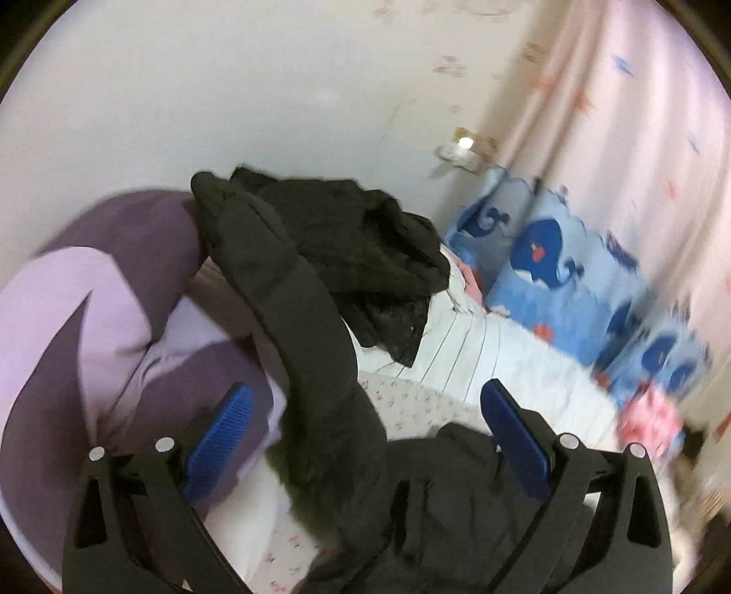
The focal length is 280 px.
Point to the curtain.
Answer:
[640, 114]

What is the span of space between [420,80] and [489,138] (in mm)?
367

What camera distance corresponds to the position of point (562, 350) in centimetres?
89.7

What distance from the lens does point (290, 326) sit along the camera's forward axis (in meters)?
0.20

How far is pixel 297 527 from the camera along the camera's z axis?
0.25m

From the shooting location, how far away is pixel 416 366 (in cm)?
63.7

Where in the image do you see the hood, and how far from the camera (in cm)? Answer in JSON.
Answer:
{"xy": [366, 247], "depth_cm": 51.0}

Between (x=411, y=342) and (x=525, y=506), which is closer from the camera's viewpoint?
(x=525, y=506)

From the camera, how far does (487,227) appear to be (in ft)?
3.05

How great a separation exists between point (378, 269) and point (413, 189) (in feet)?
2.32

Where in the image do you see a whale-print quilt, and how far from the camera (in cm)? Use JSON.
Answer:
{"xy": [571, 283], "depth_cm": 83.2}

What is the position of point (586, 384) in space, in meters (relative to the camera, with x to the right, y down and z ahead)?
(0.785, 0.271, 0.748)

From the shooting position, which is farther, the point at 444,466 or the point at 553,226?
the point at 553,226

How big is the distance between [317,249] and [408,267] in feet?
0.57

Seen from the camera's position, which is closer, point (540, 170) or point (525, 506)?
point (525, 506)

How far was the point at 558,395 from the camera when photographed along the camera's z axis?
0.69 m

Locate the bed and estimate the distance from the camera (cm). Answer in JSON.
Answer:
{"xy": [480, 361], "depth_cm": 70.2}

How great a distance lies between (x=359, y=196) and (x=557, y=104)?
80.4 centimetres

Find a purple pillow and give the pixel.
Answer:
(92, 320)

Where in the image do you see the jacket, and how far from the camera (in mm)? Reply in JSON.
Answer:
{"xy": [439, 494], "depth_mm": 334}

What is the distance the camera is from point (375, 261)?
0.50 meters

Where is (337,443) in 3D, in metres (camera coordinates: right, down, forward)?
(-0.031, 0.143, 0.273)

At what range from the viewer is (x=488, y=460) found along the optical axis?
0.43 m
